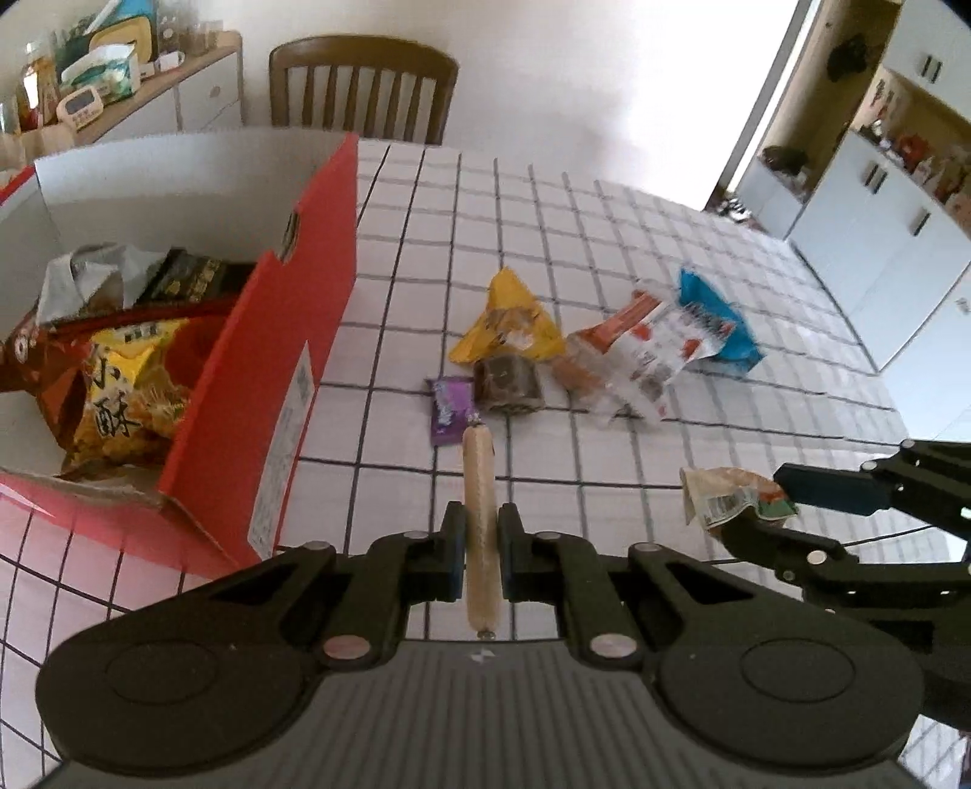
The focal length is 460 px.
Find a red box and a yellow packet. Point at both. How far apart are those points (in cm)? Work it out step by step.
Red box: at (230, 193), depth ≈ 21.9 cm
Yellow packet: at (514, 321), depth ≈ 24.0 cm
Difference in the image plane ≈ 18.5 cm
Depth difference = 24.0 - 21.9 = 2.1 cm
Distance = √(difference in the image plane² + depth difference²) = √(18.5² + 2.1²) = 18.6 cm
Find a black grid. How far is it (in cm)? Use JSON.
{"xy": [440, 215], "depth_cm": 34.0}
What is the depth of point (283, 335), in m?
0.16
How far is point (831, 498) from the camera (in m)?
0.14
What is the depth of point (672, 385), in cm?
27.8
